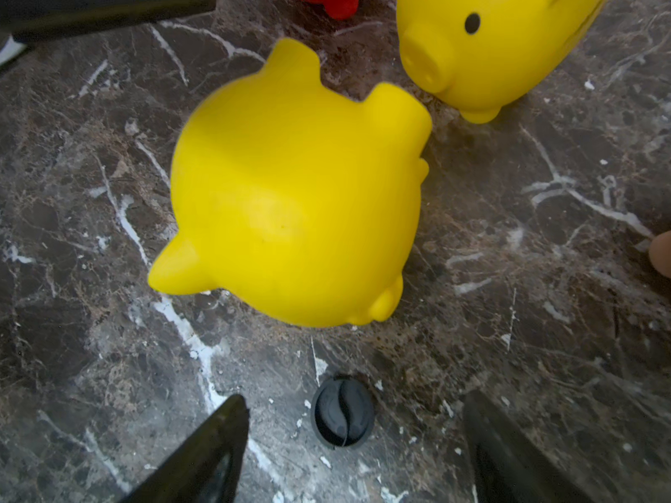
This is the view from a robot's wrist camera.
the loose black plug at column 343, row 411 span across	37mm
depth to the loose black plug at column 343, row 411	163mm
